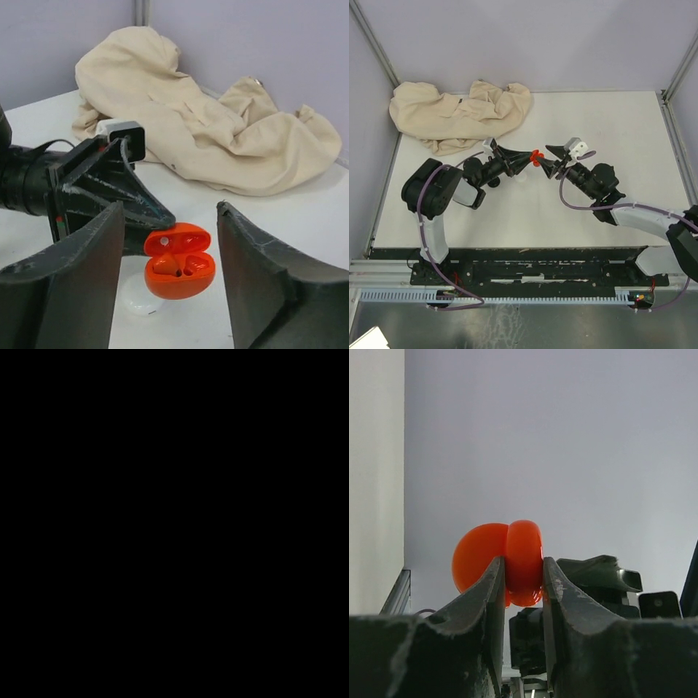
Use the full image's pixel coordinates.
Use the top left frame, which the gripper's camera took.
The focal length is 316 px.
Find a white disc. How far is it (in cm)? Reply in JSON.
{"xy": [139, 300], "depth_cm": 33.8}
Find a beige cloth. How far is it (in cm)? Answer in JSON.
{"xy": [199, 131], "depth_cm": 56.8}
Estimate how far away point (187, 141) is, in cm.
53.5
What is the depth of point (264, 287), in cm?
7.4
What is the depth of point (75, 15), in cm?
69.4
